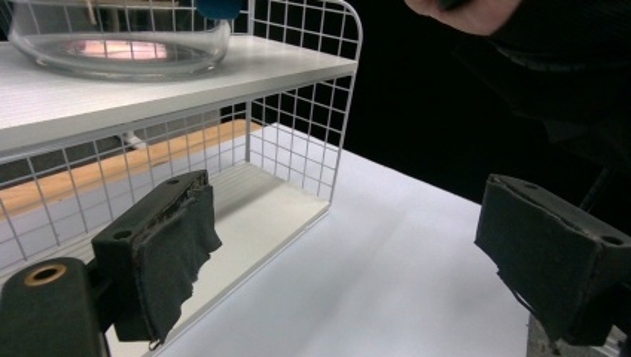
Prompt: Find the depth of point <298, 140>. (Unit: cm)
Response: 60.9 cm

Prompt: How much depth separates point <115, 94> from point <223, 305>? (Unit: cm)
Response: 13.0 cm

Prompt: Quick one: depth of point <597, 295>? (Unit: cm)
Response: 6.5 cm

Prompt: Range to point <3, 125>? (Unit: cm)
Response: 12.2 cm

